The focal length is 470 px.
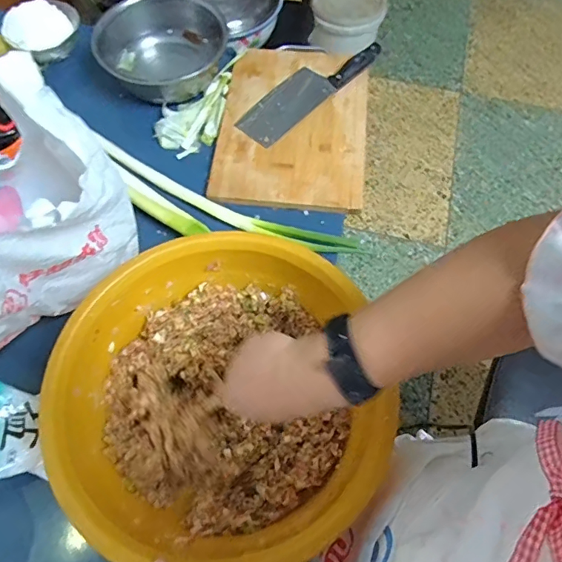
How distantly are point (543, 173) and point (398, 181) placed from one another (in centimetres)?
50.9

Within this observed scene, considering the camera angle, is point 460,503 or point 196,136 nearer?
point 460,503

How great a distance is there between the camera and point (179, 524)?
1.639 ft

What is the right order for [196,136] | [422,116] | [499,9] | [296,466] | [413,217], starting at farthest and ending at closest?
[499,9] > [422,116] > [413,217] > [196,136] > [296,466]

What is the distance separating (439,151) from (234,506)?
1.480 metres

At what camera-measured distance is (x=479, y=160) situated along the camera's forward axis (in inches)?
65.13

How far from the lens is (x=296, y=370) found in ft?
1.218

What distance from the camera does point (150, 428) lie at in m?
0.515

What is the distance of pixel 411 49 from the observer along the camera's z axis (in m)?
1.859

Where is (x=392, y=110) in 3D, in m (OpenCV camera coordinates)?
(0.411, -0.626, 1.727)

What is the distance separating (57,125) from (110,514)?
378 millimetres

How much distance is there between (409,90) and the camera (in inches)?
69.78

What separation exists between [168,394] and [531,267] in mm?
406

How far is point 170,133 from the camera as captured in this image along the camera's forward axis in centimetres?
76.9

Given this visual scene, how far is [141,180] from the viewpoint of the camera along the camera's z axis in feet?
2.392

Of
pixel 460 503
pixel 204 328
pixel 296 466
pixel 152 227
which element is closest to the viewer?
pixel 460 503

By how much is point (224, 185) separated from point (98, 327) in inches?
11.95

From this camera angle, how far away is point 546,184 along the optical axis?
5.315 ft

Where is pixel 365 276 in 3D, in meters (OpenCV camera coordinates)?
(0.265, -0.015, 1.480)

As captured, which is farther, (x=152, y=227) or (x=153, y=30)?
(x=153, y=30)

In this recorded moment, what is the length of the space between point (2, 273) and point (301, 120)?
50.5cm

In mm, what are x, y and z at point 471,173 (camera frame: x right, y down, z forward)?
(666, -374, 1636)

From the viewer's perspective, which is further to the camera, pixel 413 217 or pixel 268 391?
pixel 413 217
